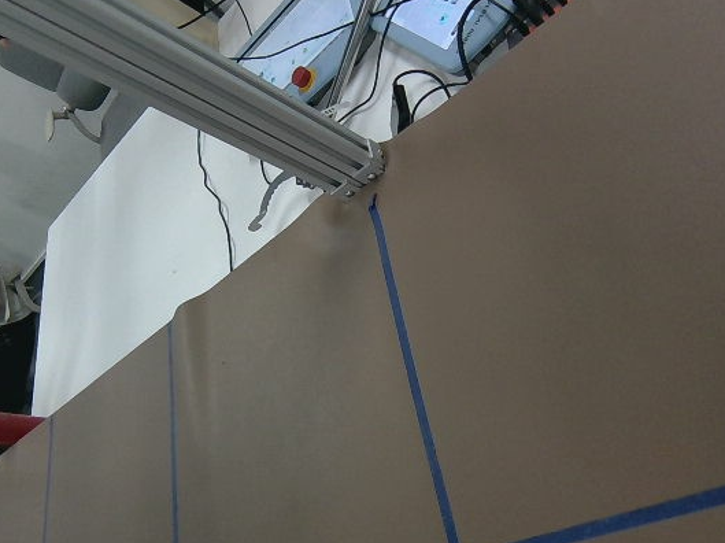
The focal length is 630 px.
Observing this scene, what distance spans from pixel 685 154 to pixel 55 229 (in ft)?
5.347

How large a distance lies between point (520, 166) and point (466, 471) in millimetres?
252

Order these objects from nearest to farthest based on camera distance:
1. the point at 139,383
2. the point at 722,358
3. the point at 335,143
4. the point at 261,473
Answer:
1. the point at 722,358
2. the point at 335,143
3. the point at 261,473
4. the point at 139,383

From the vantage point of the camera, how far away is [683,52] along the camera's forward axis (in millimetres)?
463

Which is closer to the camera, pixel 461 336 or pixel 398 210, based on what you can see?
pixel 461 336

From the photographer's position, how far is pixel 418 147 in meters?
0.625

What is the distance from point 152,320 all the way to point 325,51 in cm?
57.3

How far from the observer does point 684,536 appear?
379 mm

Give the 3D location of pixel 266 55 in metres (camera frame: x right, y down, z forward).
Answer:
(-0.157, -0.352, 1.041)

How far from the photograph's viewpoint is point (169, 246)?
1.184m

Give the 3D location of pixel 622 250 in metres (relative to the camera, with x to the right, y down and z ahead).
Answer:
(0.184, -0.015, 0.455)

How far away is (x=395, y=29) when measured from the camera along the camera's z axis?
0.820 metres

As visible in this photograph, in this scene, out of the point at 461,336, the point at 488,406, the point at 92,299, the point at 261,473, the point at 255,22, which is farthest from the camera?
the point at 92,299

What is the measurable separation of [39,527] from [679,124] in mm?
1091

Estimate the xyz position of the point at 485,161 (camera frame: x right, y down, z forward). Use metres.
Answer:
(0.108, -0.097, 0.563)

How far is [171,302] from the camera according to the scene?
3.670 feet

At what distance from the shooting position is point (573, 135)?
0.508 m

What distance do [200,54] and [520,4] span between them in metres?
0.332

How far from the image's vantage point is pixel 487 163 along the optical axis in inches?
22.09

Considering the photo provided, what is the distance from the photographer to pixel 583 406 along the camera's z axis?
1.454 ft

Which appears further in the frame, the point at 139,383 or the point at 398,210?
the point at 139,383

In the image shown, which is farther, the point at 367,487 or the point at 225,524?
the point at 225,524

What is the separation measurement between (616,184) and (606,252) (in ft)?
0.171
